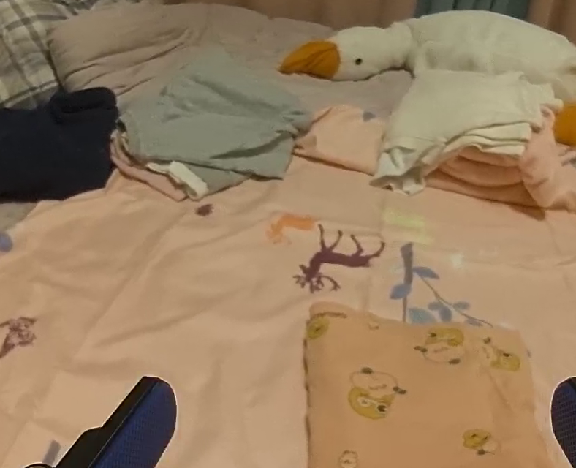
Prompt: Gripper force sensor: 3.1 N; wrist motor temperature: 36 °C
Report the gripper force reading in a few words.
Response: 3.1 N

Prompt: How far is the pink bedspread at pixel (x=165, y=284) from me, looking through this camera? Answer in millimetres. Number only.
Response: 457

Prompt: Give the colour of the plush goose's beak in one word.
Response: Orange

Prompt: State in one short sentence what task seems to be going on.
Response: Clothes are being folded on a bed.

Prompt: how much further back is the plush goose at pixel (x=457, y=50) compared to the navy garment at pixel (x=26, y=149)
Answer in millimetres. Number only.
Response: 318

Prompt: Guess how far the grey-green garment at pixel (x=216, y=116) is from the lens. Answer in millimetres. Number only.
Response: 685

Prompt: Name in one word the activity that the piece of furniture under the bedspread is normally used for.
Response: Sleeping

